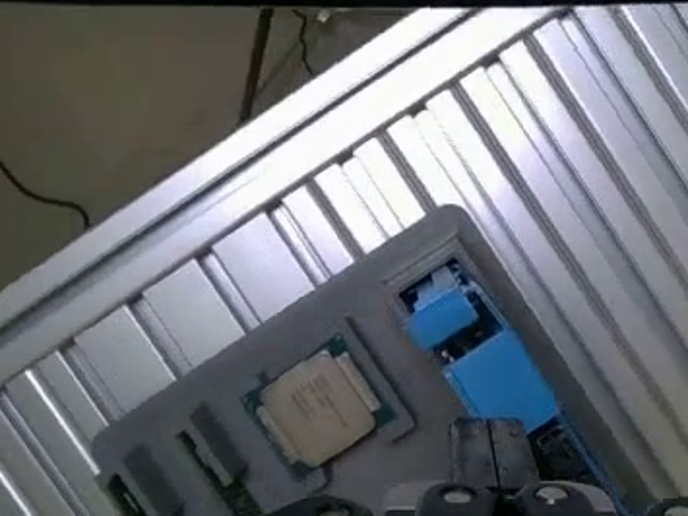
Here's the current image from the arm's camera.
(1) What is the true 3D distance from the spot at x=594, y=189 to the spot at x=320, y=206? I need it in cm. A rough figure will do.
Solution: 13
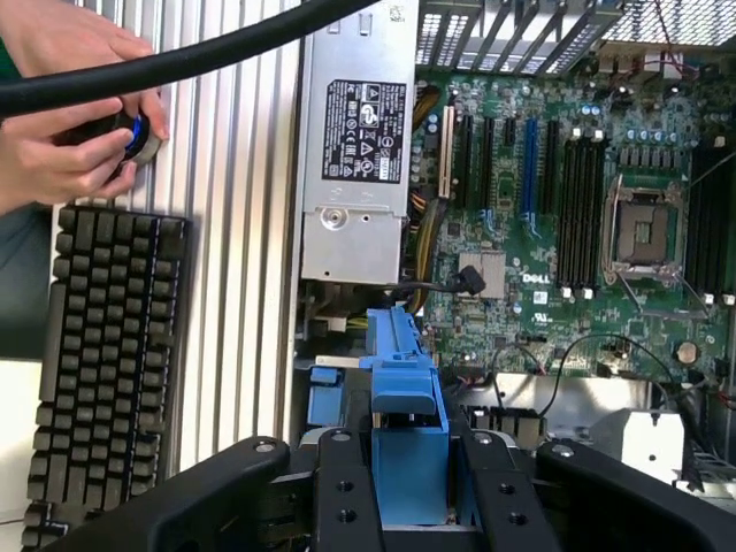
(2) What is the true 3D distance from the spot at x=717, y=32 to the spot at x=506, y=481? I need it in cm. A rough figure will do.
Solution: 47
